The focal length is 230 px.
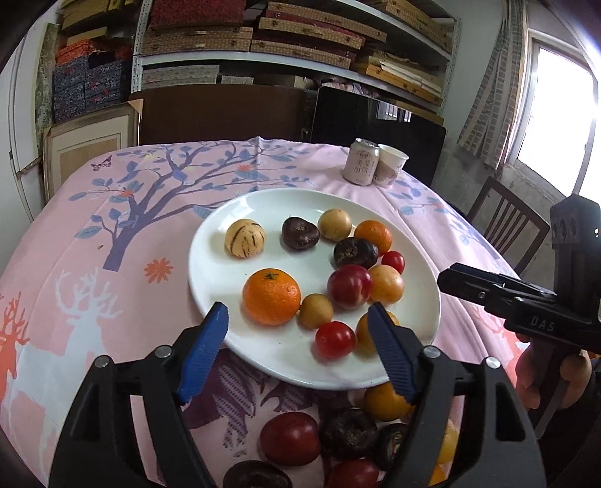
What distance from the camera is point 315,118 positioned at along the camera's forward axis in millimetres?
1011

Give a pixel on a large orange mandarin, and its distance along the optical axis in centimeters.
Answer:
(271, 296), 16.4 centimeters

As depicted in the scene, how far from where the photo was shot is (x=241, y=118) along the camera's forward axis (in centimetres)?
98.1

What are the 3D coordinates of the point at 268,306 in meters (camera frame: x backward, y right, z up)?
(-0.163, -0.021, -0.043)

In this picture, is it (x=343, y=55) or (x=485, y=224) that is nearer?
(x=343, y=55)

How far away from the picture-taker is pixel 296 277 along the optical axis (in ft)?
0.75

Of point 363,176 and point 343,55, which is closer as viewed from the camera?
point 363,176

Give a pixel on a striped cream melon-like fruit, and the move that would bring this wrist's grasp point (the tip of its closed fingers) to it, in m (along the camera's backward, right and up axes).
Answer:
(245,238), offset (-0.088, -0.049, 0.043)

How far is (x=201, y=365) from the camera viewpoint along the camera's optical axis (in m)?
0.08

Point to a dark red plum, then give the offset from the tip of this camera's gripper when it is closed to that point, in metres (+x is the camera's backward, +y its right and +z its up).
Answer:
(290, 437), offset (0.033, -0.004, -0.073)

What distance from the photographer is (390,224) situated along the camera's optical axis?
0.29 metres

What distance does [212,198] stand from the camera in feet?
1.07

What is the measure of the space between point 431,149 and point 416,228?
1.32 m

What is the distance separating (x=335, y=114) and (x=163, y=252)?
1.10 metres

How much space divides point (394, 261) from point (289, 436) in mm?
203

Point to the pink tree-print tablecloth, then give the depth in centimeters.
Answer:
(112, 233), 22.7 centimeters

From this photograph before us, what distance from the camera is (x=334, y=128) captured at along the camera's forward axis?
1063 millimetres

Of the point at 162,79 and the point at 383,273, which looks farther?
the point at 162,79

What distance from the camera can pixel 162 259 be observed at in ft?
0.71

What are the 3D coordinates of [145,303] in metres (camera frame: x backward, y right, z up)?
(-0.175, -0.139, -0.052)

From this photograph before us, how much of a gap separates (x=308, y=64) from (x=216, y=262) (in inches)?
46.75
